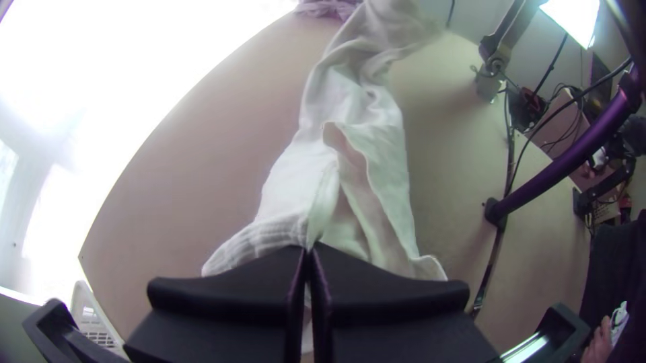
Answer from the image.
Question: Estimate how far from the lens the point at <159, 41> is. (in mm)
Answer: About 473 mm.

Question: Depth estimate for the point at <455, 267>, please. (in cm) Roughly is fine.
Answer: 29 cm, roughly.

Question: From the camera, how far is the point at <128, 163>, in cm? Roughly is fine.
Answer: 45 cm, roughly.

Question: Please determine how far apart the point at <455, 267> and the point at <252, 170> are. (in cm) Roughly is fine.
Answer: Straight line: 37 cm.

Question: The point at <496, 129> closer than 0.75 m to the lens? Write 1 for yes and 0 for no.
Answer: 1

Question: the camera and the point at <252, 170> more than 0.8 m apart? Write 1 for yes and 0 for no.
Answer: 0

